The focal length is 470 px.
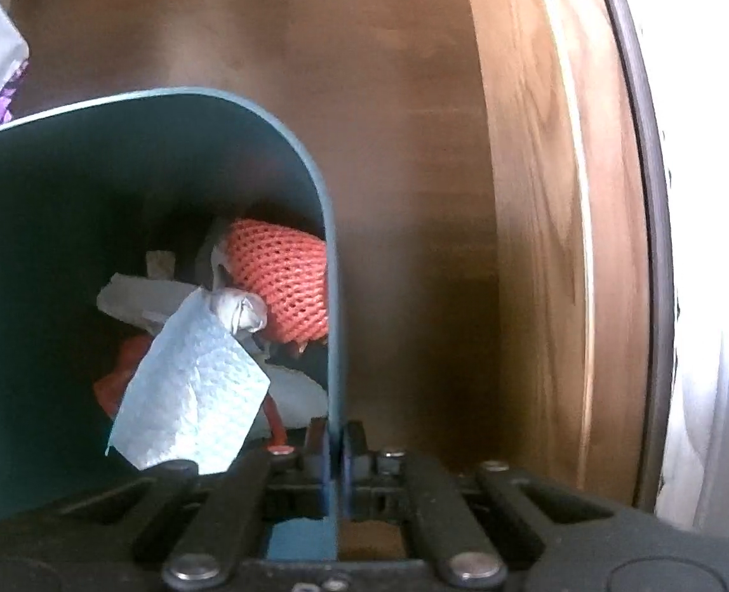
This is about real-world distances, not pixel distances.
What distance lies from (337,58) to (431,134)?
109 mm

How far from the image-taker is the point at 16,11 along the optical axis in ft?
1.159

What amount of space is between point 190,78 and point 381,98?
0.174 m

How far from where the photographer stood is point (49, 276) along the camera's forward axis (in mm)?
214

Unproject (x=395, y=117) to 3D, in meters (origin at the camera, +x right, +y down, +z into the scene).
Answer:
(0.028, -0.157, 0.394)

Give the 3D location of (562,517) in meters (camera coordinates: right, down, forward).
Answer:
(0.035, 0.038, 0.071)

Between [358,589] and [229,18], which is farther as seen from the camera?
[229,18]

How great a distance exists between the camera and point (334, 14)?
0.385m

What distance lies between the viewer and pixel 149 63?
37.5cm

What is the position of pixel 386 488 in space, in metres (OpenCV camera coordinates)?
(0.005, 0.040, 0.094)

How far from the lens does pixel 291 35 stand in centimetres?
38.1

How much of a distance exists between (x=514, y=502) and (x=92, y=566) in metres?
0.067

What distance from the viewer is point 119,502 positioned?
69mm

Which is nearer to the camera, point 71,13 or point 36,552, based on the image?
point 36,552

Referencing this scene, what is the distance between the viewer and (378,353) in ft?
1.309

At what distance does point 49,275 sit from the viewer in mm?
214

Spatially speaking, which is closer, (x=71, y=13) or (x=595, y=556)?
(x=595, y=556)

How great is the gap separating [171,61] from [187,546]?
43.8cm

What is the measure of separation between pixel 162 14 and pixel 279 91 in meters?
0.158

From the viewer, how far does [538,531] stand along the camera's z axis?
0.200 ft

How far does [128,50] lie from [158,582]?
47.4 centimetres
